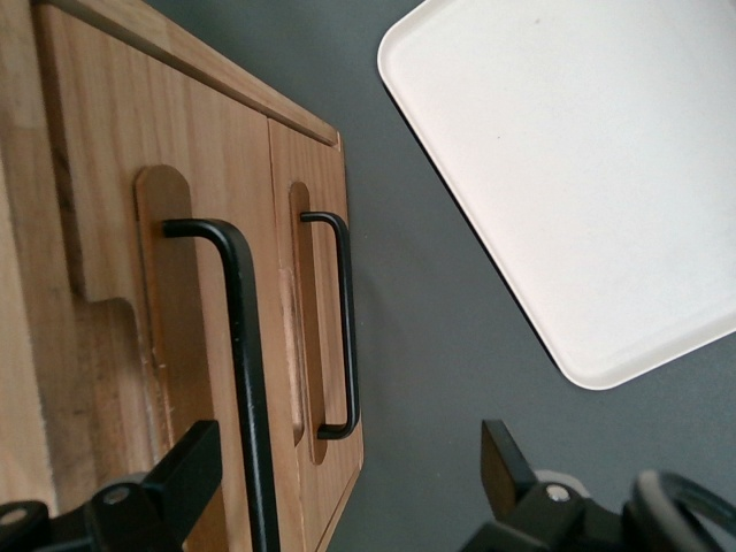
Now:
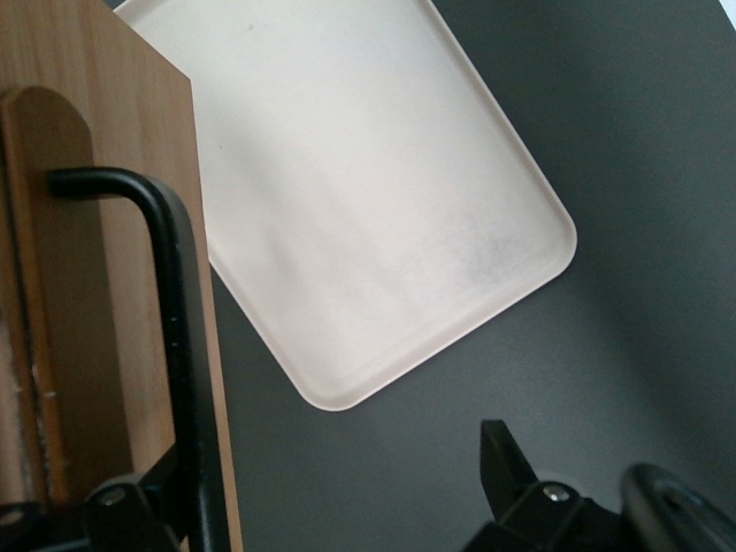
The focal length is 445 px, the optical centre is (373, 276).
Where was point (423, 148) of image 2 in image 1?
[712, 138]
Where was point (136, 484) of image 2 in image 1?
on the gripper
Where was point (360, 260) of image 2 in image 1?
[631, 248]
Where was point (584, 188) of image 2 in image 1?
out of view
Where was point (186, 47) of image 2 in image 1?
[472, 43]
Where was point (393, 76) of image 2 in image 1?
[687, 64]
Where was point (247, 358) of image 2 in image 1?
[508, 335]
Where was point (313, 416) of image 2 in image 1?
[567, 393]
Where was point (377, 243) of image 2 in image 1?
[651, 232]
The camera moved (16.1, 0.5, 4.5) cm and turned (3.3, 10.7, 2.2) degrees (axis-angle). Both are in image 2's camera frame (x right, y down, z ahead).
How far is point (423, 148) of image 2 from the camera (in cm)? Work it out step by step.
Match in image 1: (712, 138)
Lens distortion: small
Without the rotation = (712, 138) rotated by (-3.3, -10.7, -2.2) degrees = (588, 169)
Shift in x = 588 - 423 = 165 px
Pixels from centre = 588 - 373 = 215 px
Depth = (focal length * move right - pixels from centre * move ahead) / shift = (445 * 16.1 - 215 * 4.5) / 165 = (7164.5 - 967.5) / 165 = 6197 / 165 = 37.6 cm
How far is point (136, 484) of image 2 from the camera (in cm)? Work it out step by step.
Match in image 1: it moves with the camera, so can't triangulate
Depth ~ 10.6 cm
